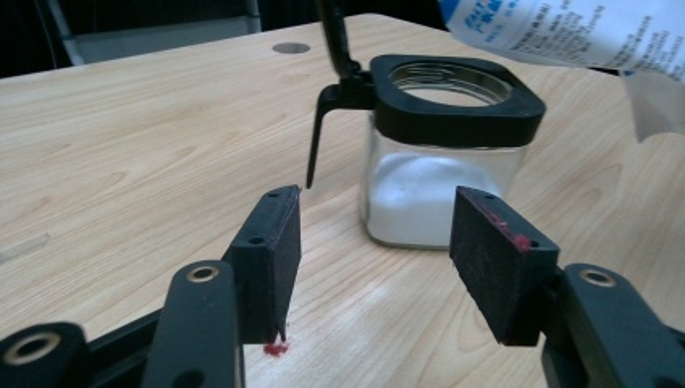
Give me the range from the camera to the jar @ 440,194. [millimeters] About 168 mm.
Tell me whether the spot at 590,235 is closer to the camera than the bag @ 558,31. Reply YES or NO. NO
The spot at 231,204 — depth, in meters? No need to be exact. The camera is 0.21 m from the spot at 231,204.
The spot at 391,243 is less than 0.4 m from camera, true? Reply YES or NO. YES
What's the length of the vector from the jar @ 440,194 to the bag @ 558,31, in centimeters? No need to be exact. That's roughly 8 cm.
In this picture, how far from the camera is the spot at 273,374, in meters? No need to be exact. 0.14 m, roughly.
